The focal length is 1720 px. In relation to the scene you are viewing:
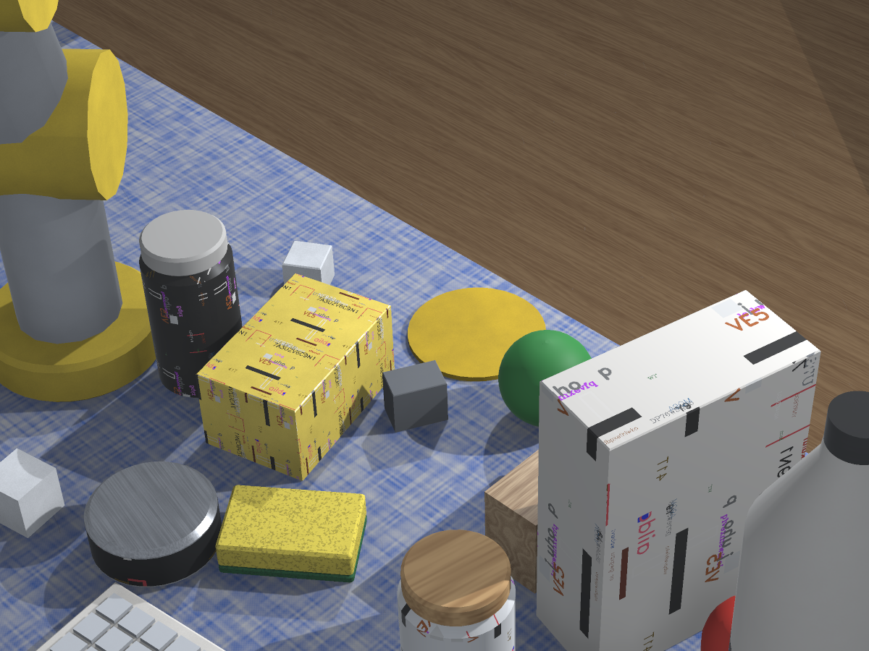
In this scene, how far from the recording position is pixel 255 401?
1128 millimetres

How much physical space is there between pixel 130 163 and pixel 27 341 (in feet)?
0.894

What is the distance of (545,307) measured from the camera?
50.71 inches

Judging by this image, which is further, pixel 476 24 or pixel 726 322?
pixel 476 24

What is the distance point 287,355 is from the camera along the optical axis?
115.6 centimetres

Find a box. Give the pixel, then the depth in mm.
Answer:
[663, 472], 930 mm

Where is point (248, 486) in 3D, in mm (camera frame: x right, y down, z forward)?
(-121, 105, 1119)

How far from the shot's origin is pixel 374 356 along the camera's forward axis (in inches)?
47.11

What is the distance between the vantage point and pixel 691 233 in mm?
2388

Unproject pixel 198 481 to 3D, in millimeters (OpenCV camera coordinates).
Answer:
(-152, 101, 1109)

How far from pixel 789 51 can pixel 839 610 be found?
2101 mm

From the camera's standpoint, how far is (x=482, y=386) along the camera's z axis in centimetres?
122.3

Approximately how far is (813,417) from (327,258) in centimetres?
98.2

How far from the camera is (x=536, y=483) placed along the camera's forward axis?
1.061 meters

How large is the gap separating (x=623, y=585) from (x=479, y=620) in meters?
0.104

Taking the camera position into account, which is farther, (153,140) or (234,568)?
(153,140)

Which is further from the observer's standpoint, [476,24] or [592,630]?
[476,24]

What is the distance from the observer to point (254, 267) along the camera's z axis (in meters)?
1.335

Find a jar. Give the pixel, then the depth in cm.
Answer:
(456,594), 90.9 cm
